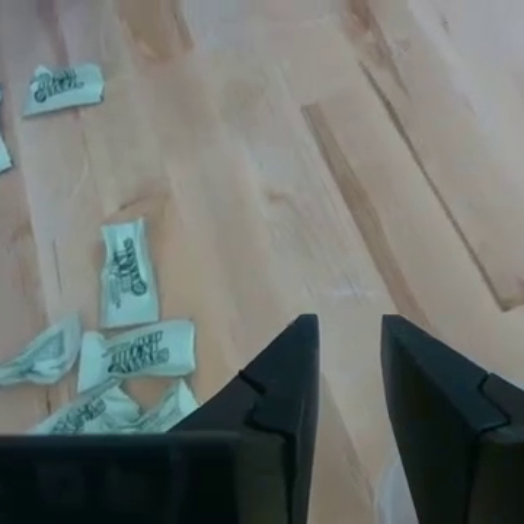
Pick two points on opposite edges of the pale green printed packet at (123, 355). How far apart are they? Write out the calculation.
Physical size ≈ 6.1 cm
Endpoints: (81, 362), (194, 345)
Apparent size = √((194 - 81)² + (362 - 345)²) = 114 px
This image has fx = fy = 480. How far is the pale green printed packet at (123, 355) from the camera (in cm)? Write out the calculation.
Depth = focal length × physical size / apparent size = 480 × 6.1 / 114 = 25.7 cm
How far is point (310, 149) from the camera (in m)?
0.267
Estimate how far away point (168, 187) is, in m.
0.277
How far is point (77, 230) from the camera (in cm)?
27.8
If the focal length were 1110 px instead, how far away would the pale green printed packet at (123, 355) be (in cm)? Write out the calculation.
Depth = focal length × physical size / apparent size = 1110 × 6.1 / 114 = 59.4 cm
